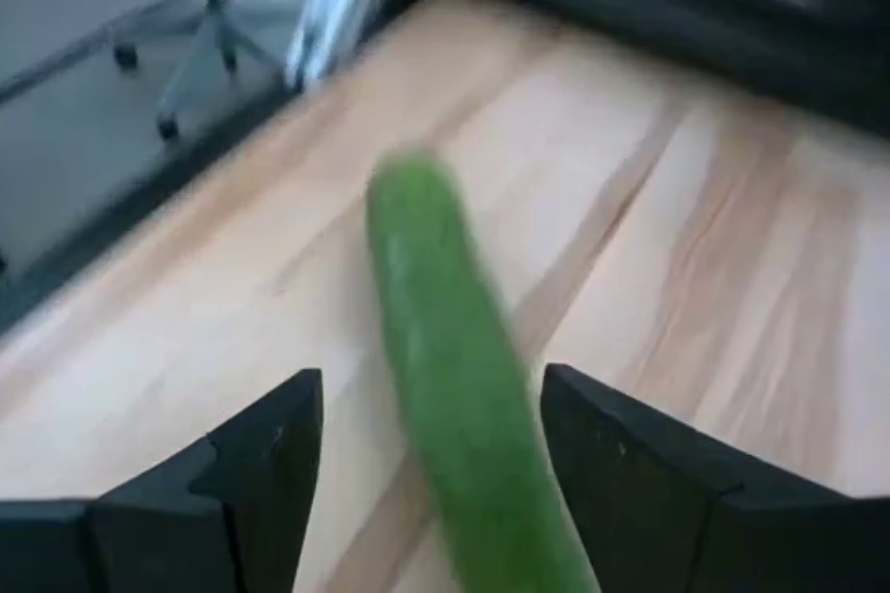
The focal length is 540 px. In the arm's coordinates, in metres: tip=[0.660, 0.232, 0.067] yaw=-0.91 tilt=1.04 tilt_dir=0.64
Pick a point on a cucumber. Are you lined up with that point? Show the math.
Cucumber: pixel (445, 371)
Spot straight below the gripper: (419, 441)
Offset right in the picture ≈ 0.007 m
Offset up in the picture ≈ 0.015 m
Picture right, in the arm's axes = (cos(yaw), sin(yaw)) = (cos(-0.91), sin(-0.91)) = (0.614, -0.790)
Picture up, in the arm's axes = (-sin(yaw), cos(yaw)) = (0.790, 0.614)
Move = offset right * picture right + offset up * picture up = 0.007 * (0.614, -0.790) + 0.015 * (0.790, 0.614) = (0.016, 0.004) m
New position = tip + move = (0.660, 0.232) + (0.016, 0.004) = (0.676, 0.236) m
Distance to move = sqrt(0.016^2 + 0.004^2) = 0.016 m
Lined up (within 0.02 m)? 0.016 < 0.02, so yes
